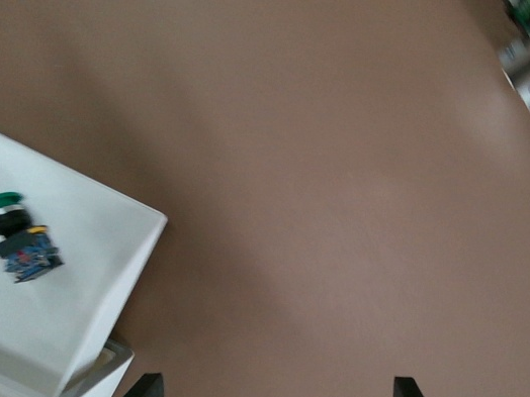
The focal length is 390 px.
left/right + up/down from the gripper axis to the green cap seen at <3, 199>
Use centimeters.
26.4 to the left; 7.8 up
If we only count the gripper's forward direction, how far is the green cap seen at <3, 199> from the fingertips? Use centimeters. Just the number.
20.1
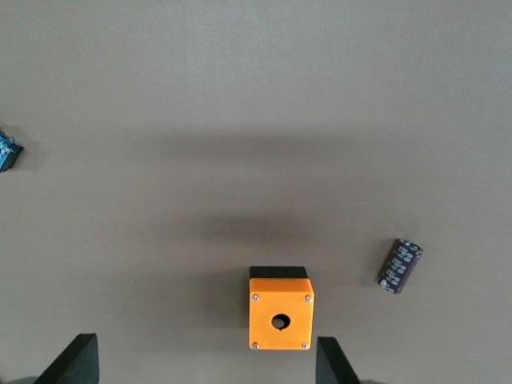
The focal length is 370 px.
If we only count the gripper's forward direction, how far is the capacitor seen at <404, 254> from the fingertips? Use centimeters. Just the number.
26.9
